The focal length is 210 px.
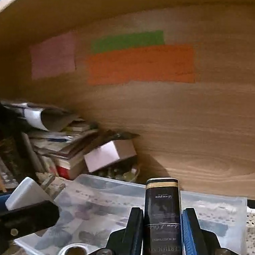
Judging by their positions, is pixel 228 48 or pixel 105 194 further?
pixel 105 194

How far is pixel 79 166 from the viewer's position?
37.8 cm

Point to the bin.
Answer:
(233, 211)

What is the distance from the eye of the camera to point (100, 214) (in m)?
0.332

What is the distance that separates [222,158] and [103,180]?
0.208m

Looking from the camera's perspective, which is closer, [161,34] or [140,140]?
[161,34]

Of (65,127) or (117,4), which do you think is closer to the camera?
(117,4)

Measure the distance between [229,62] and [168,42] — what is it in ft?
0.330

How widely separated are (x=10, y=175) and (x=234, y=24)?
0.441 meters

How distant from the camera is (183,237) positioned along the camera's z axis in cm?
9.4

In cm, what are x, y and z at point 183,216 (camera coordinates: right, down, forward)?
(3.1, 5.0, 10.6)

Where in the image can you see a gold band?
[161,185]

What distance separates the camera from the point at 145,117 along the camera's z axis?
38.1 cm

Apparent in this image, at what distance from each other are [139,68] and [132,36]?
2.34 inches

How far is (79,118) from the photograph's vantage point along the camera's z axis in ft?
1.455

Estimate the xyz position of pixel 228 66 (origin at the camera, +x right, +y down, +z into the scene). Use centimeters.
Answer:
(14.9, -10.0, 28.3)

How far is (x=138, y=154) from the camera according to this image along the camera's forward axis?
41.3 centimetres

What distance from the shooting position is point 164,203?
11.5 centimetres

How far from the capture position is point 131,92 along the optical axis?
0.378m
